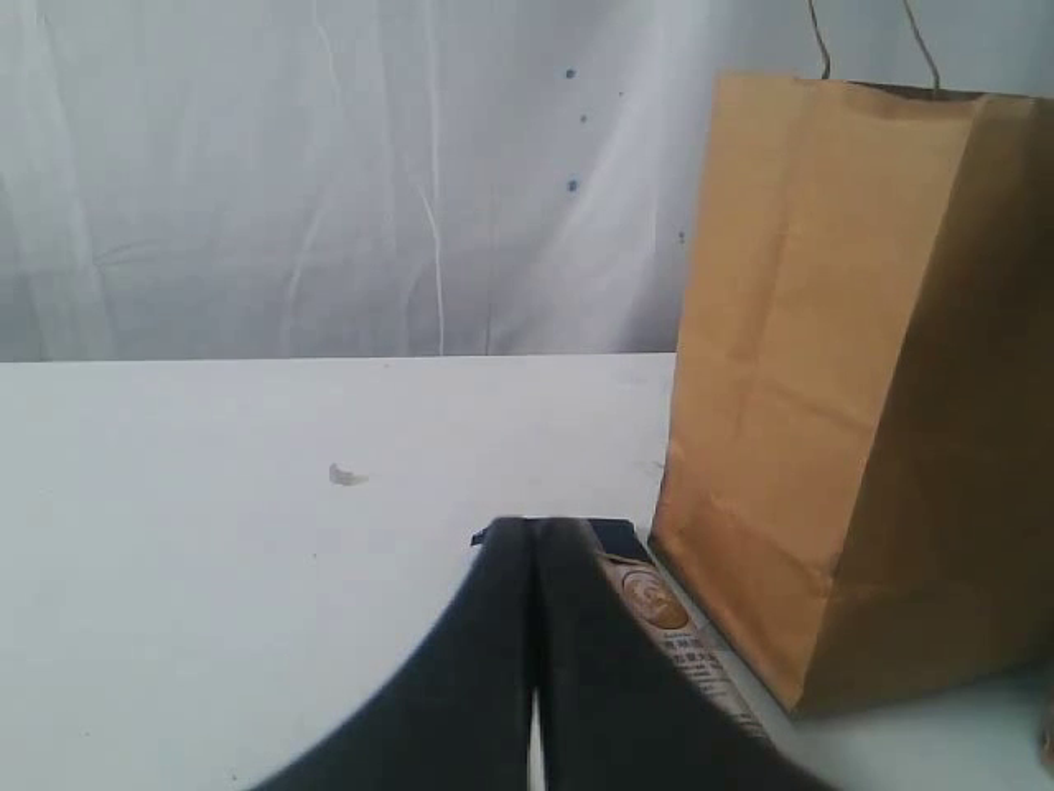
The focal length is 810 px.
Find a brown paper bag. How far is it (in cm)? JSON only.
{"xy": [853, 514], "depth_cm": 29.2}
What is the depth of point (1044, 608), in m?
0.331
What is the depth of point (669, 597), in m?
0.405
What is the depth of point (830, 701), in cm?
33.3
